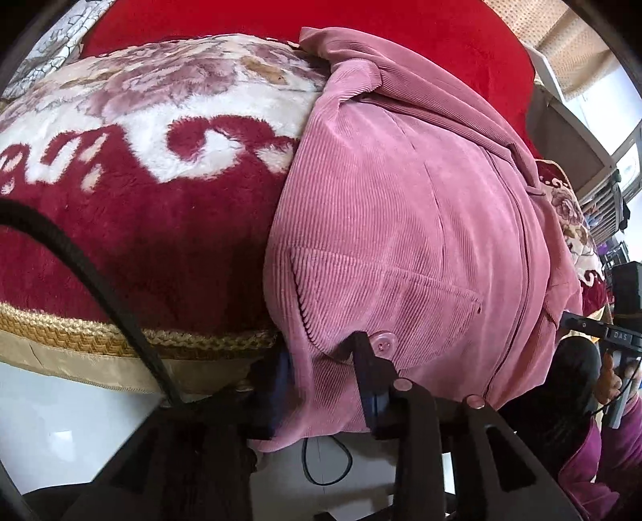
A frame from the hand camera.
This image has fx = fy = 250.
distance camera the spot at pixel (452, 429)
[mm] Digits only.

60

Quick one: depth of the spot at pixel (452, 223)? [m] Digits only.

0.144

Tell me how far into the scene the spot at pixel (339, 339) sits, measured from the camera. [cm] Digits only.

11.0

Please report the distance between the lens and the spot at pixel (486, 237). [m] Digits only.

0.148

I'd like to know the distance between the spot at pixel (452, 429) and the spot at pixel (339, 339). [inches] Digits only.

2.5

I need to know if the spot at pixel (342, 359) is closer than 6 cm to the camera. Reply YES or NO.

NO.

